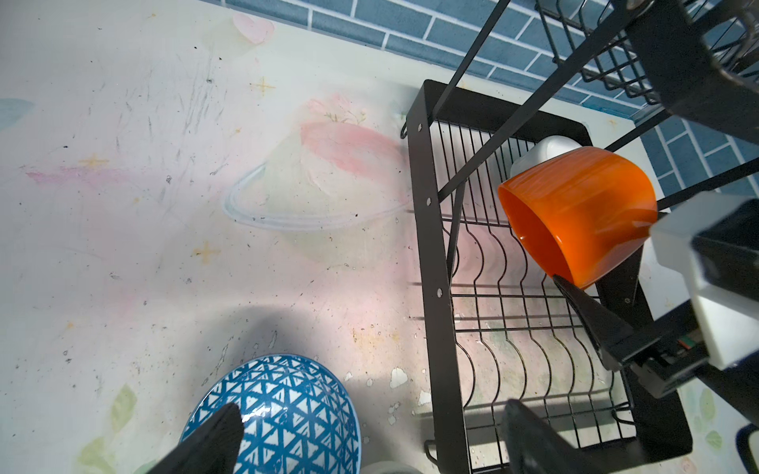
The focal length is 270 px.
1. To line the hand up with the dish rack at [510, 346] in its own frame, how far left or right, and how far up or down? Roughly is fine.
17 centimeters to the right; 16 centimeters down
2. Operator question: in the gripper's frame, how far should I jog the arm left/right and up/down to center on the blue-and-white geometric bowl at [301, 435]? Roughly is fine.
6 centimeters to the left; 14 centimeters down
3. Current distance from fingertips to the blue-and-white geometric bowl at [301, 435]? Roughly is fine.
roughly 16 centimeters
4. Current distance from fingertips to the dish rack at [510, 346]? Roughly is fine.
roughly 29 centimeters
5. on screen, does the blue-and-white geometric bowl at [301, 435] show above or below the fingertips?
below
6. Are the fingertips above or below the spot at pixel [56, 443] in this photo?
above
